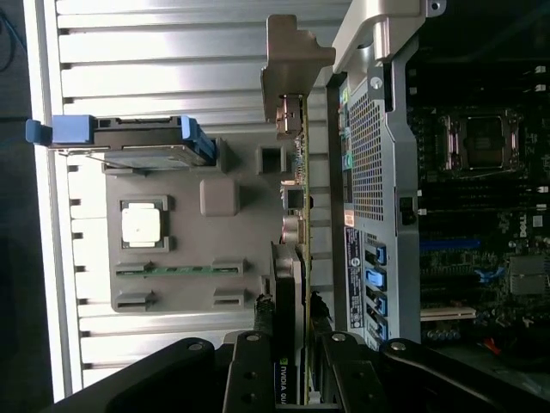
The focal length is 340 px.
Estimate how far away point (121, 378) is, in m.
0.083
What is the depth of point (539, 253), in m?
0.400
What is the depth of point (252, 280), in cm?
40.5
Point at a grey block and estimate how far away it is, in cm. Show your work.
Pixel: (218, 189)
Edge pixels: (219, 176), (219, 216)
Size in pixels = 216 − 176 = 40 px
Actual size ≈ 3.0 cm
Depth = focal length × actual size ÷ size in pixels = 340 × 3.0 ÷ 40 = 25.5 cm
